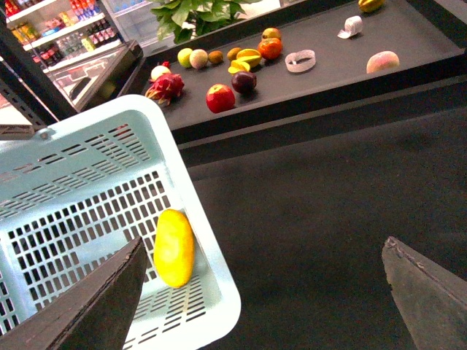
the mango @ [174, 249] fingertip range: 0.357 m
